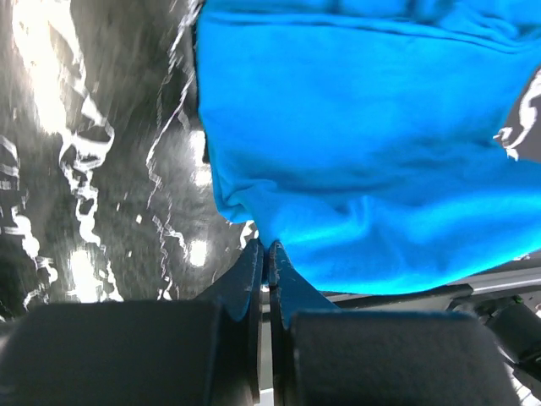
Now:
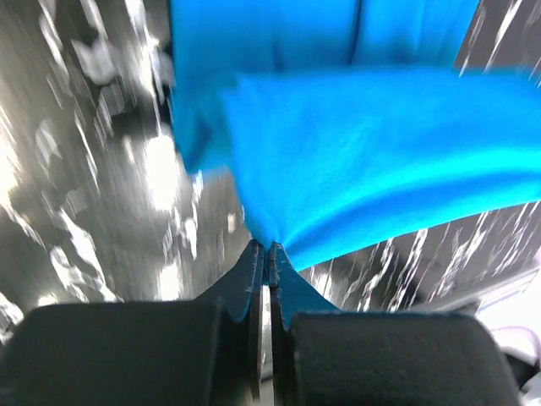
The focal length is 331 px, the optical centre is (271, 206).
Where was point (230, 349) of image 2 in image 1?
on the gripper
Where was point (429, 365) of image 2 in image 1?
on the gripper
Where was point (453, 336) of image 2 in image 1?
on the gripper
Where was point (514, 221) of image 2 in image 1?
out of view
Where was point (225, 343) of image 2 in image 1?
on the gripper
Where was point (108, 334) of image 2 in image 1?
on the gripper
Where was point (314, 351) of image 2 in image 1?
on the gripper
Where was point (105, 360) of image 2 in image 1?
on the gripper
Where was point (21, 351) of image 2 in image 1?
on the gripper
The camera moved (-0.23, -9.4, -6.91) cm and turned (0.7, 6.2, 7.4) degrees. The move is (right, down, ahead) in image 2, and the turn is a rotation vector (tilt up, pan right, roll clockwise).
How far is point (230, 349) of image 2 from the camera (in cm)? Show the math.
Same point in image 1: it moves with the camera, so can't triangulate
Estimated depth ≈ 4.7 cm
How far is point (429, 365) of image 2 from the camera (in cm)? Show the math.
Same point in image 1: it moves with the camera, so can't triangulate
Estimated depth ≈ 3.0 cm
